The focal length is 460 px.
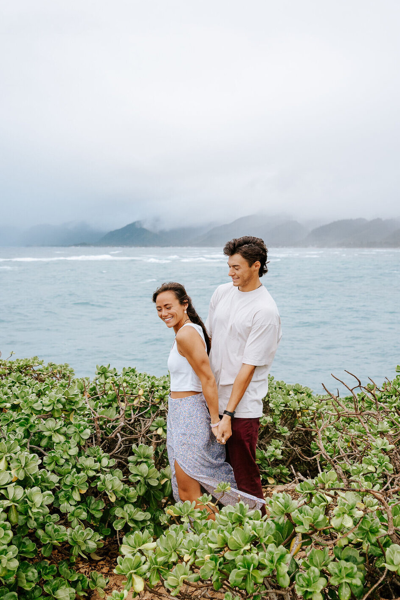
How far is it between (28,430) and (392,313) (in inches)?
1349

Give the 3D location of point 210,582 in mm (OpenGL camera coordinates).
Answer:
(52, -1368, -2291)

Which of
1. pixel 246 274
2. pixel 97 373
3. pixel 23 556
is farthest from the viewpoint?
pixel 97 373

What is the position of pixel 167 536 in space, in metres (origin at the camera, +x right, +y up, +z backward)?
(-0.14, -1.05, -2.11)

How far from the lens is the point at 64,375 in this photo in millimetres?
6263

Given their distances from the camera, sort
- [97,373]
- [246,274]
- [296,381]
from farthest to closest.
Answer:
[296,381], [97,373], [246,274]

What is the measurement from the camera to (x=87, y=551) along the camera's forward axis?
114 inches

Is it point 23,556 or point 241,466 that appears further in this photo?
point 241,466

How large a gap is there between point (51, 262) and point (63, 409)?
79593mm

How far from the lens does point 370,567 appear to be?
1.89m

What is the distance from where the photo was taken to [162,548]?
2043 mm

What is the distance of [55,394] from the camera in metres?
3.55

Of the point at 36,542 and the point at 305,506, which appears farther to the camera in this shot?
the point at 36,542

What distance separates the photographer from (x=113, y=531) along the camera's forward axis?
3744 millimetres

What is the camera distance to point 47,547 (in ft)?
9.04

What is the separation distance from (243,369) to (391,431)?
126 centimetres

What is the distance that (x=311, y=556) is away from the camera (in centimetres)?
173

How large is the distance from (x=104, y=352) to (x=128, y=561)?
23.8 metres

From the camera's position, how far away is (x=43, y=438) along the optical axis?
3237 mm

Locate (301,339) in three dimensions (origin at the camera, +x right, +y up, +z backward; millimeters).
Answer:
(5760, -2236, -26066)

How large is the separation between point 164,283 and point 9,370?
3.60 metres

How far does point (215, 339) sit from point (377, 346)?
2297 centimetres

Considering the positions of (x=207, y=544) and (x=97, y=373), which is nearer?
(x=207, y=544)
